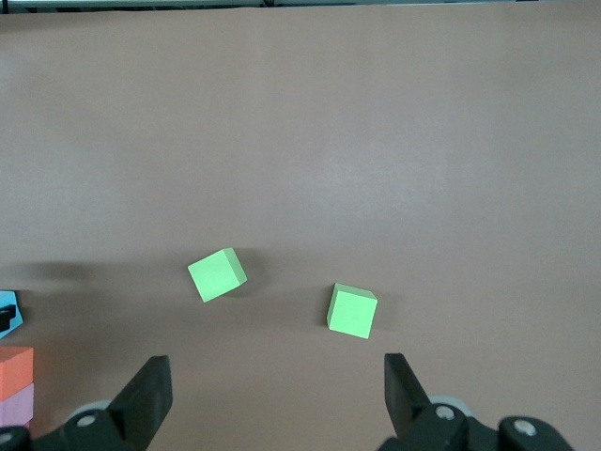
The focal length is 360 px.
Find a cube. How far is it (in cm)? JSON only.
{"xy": [218, 272], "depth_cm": 52.8}
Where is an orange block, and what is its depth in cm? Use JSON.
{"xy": [15, 357], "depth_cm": 57.5}
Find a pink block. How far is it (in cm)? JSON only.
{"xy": [17, 408], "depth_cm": 58.3}
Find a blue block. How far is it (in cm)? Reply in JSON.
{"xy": [7, 296], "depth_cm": 58.3}
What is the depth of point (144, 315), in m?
0.596
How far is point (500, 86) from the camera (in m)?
0.570
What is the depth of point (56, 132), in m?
0.586
